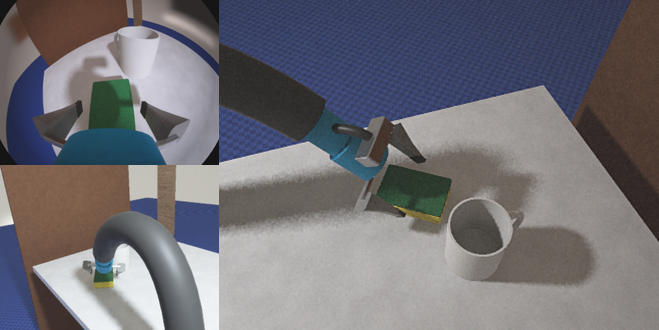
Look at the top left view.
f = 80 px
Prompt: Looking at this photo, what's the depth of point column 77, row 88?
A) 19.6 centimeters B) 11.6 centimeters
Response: A) 19.6 centimeters

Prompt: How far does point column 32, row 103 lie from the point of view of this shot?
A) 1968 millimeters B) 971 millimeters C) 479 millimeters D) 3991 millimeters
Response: B) 971 millimeters

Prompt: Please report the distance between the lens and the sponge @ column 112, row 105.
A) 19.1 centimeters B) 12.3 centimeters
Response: B) 12.3 centimeters

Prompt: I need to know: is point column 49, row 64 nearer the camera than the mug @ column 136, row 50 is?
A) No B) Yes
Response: A) No

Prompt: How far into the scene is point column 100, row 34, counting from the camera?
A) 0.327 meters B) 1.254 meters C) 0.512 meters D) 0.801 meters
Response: C) 0.512 meters

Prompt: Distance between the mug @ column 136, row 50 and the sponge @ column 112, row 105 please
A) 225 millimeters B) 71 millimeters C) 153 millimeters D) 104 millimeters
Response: D) 104 millimeters

